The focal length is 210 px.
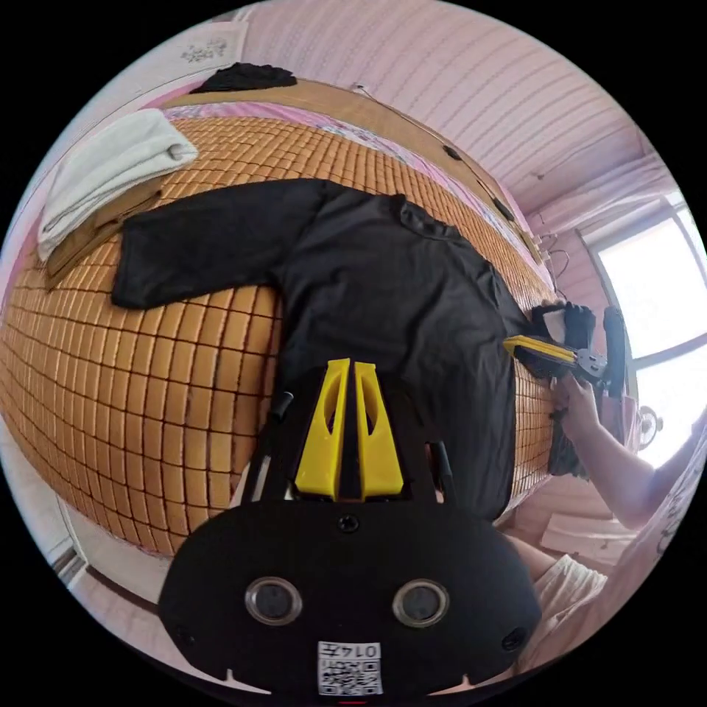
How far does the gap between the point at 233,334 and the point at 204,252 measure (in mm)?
113

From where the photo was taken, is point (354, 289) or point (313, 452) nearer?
point (313, 452)

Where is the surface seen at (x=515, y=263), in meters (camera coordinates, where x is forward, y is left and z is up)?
(0.597, -0.612, 0.375)

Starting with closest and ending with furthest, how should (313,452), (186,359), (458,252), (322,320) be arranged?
(313,452) < (186,359) < (322,320) < (458,252)

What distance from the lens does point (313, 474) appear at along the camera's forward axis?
63mm

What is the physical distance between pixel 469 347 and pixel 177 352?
0.421 meters

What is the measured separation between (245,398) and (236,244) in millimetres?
181

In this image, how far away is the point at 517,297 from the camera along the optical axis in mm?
518

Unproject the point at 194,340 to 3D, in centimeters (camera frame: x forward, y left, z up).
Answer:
(16.9, 15.9, 2.1)

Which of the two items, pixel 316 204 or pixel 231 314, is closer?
pixel 231 314

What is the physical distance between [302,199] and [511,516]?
0.824 meters

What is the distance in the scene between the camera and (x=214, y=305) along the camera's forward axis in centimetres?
18.4

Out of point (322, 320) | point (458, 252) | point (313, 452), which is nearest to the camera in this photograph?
point (313, 452)

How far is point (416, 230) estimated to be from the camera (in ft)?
1.119

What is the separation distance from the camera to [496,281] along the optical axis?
1.431ft

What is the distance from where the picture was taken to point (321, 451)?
0.071 meters

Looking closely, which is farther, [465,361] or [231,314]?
[465,361]

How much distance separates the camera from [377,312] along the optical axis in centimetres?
27.0

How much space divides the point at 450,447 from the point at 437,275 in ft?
0.968

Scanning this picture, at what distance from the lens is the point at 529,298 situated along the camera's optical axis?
58.3cm

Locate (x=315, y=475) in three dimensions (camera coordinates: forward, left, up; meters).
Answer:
(0.063, 0.013, -0.038)

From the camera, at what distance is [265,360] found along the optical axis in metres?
0.198

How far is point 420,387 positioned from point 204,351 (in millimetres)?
261
